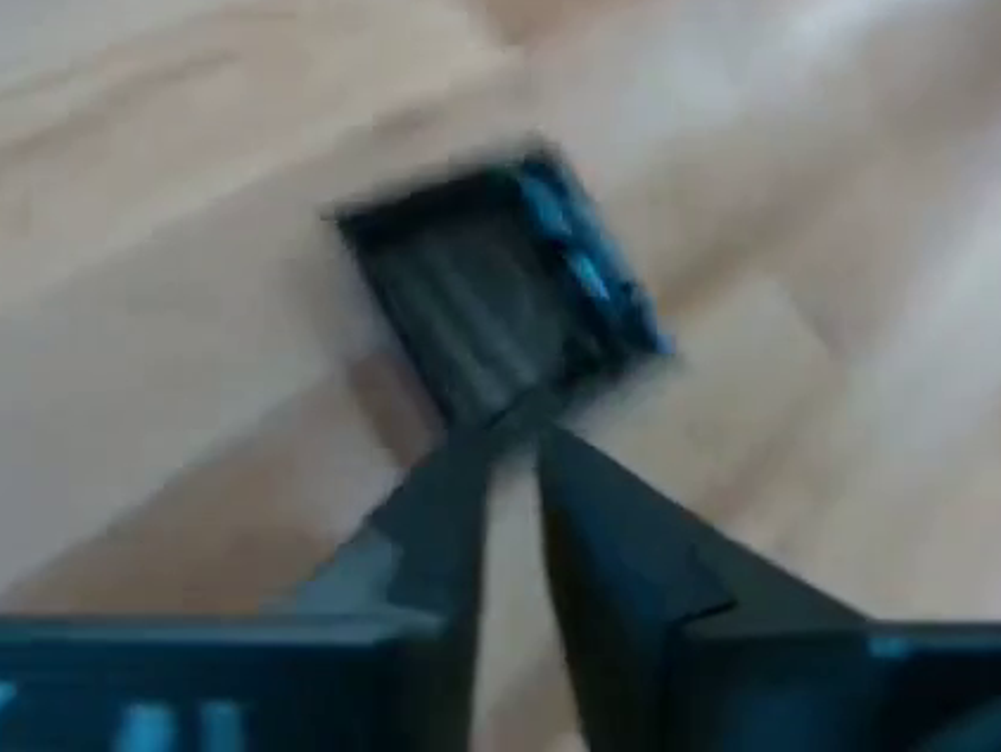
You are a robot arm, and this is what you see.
[request] Planning a pinch grasp: is the small black mini plate seen at (508, 292) narrower than the 3cm finger gap? Answer yes or no.
[reply] No
